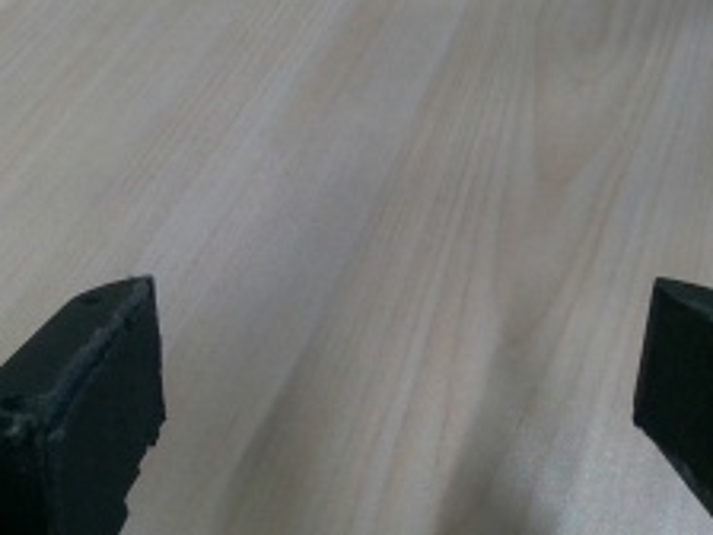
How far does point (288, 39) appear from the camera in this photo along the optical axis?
7.49 inches

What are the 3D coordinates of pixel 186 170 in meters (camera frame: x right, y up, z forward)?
(-0.041, 0.023, 0.164)

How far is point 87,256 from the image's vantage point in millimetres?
150

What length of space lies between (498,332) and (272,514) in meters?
0.059

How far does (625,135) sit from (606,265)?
41 millimetres

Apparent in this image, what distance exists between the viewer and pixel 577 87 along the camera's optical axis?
185 millimetres

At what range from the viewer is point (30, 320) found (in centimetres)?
14.1

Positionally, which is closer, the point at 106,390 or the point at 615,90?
the point at 106,390

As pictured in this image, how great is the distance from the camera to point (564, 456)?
132 millimetres

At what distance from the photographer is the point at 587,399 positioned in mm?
138

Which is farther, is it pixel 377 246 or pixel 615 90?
pixel 615 90

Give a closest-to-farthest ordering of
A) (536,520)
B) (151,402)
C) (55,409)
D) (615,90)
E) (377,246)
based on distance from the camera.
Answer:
(55,409), (151,402), (536,520), (377,246), (615,90)

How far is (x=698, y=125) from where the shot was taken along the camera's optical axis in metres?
0.180

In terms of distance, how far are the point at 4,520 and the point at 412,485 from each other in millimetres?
78

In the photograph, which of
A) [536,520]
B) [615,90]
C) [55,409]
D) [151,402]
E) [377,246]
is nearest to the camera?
[55,409]

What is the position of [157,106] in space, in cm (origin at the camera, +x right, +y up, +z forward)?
(-5.1, 4.1, 17.5)

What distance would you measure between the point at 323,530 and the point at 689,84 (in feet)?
0.494

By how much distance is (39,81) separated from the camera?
177mm

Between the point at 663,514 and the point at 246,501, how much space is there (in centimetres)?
7.6

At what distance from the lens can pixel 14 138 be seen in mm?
167

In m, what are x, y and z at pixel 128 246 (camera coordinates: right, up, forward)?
(-0.050, 0.005, 0.152)

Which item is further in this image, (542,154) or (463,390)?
(542,154)

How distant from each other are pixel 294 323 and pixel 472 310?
1.49 inches
